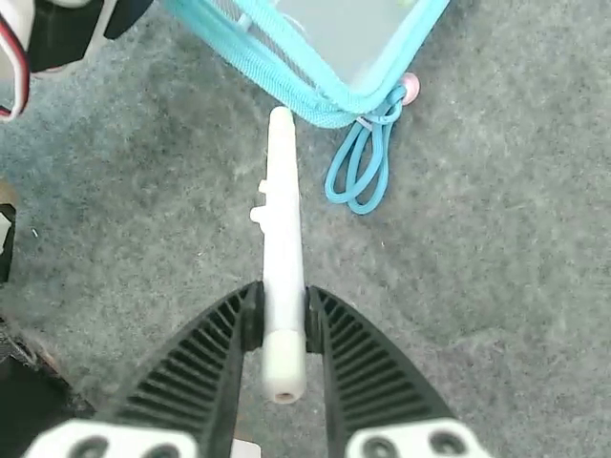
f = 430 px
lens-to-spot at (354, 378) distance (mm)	95
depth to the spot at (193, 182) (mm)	264
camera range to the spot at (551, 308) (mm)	293
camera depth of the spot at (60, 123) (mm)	255
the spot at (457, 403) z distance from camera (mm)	289
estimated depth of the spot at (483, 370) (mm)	289
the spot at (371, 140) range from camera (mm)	272
